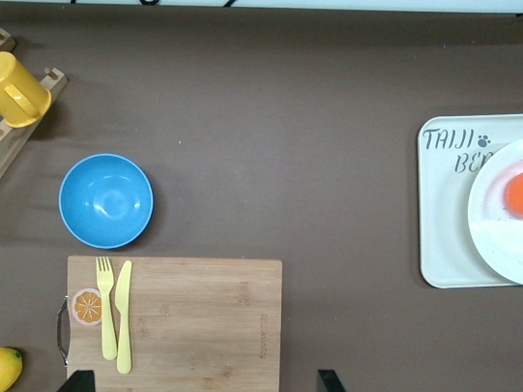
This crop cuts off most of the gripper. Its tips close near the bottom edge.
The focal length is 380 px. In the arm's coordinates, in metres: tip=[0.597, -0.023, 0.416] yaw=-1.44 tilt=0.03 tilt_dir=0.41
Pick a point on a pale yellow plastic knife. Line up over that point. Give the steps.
Pale yellow plastic knife: at (123, 287)
Spot straight below the gripper: (226, 262)
Offset right in the picture ≈ -0.160 m
Offset up in the picture ≈ -0.036 m
Picture right, in the arm's axes = (cos(yaw), sin(yaw)) = (cos(-1.44), sin(-1.44)) = (0.130, -0.991)
Picture up, in the arm's axes = (-sin(yaw), cos(yaw)) = (0.991, 0.130)
Move = offset right × picture right + offset up × picture up = -0.160 × (0.130, -0.991) + (-0.036) × (0.991, 0.130) = (-0.056, 0.154) m
Target = tip + move = (0.597, -0.023) + (-0.056, 0.154) = (0.541, 0.131) m
Distance to move = √((-0.056)² + 0.154²) = 0.164 m
Lined up before moving (within 0.02 m)? 0.164 ≥ 0.02, so no
